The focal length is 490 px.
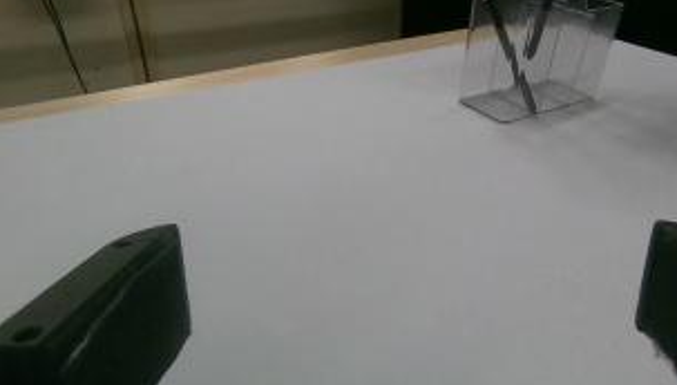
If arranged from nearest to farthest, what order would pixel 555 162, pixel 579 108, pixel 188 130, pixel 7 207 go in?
pixel 7 207 → pixel 555 162 → pixel 188 130 → pixel 579 108

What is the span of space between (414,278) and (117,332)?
0.612ft

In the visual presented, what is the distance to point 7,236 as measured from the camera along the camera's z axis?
265 millimetres

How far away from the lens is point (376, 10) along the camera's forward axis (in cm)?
181.0

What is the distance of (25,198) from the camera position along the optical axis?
0.29 m

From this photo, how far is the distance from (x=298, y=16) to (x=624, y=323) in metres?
1.59

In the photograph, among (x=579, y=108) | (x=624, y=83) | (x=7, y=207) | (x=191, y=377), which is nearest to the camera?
(x=191, y=377)

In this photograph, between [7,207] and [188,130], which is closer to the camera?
[7,207]

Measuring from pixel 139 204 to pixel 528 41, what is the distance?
0.29m

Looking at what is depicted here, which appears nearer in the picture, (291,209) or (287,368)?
(287,368)

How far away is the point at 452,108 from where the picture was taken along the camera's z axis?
0.42 meters

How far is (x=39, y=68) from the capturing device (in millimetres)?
1300

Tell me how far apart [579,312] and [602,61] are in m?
0.29

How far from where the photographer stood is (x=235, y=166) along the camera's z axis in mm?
331

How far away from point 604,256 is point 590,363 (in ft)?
0.27

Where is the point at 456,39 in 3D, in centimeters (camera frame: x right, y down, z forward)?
(16.5, -21.2, 67.1)

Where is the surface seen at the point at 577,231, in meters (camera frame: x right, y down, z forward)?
(0.139, 0.023, 0.274)

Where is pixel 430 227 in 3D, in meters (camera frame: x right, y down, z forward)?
(0.053, 0.020, 0.276)

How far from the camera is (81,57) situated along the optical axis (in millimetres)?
1350

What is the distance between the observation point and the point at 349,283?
237 mm

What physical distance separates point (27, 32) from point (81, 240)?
124.8 centimetres

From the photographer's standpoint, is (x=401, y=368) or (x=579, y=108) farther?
(x=579, y=108)

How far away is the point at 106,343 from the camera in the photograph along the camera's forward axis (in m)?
0.07
